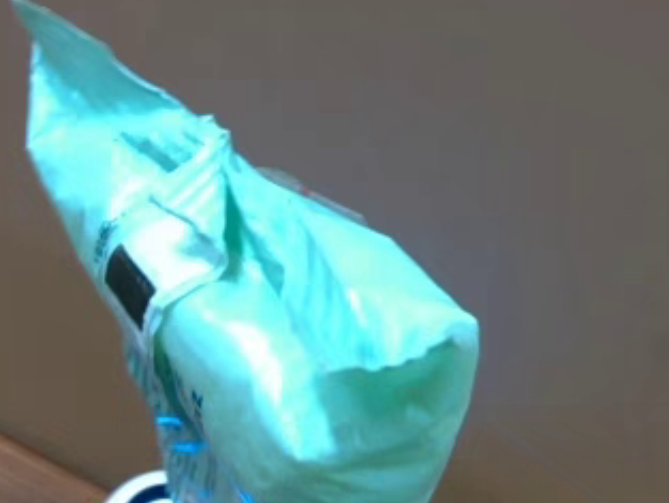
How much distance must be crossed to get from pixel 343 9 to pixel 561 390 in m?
0.158

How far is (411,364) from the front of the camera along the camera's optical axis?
0.064 m

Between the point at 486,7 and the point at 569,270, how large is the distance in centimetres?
9.2

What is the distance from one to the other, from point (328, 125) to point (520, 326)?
0.101m

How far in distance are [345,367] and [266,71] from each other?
7.84 inches

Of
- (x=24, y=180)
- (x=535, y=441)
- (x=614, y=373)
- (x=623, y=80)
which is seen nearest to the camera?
(x=623, y=80)

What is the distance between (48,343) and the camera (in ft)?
1.102

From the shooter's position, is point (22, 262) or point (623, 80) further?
point (22, 262)

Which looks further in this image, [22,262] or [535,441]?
[22,262]

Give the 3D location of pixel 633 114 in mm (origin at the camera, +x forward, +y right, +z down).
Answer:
(213, 93, -42)

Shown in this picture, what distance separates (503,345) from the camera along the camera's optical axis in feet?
0.846

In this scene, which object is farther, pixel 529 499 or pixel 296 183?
pixel 529 499

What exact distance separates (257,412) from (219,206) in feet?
0.084

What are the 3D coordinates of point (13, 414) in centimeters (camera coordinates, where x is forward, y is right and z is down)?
(36.3, -16.8, 8.5)

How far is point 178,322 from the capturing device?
0.074 m

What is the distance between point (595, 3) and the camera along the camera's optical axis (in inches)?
8.09

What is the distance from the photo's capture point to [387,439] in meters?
0.065

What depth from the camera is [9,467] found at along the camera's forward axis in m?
0.357

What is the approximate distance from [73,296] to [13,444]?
4.34 inches

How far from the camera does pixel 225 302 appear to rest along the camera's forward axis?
73mm

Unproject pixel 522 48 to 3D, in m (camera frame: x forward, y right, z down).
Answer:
(0.217, 0.059, -0.064)

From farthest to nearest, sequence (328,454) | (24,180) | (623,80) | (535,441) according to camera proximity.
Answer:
(24,180) → (535,441) → (623,80) → (328,454)

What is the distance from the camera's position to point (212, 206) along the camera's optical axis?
3.18 inches
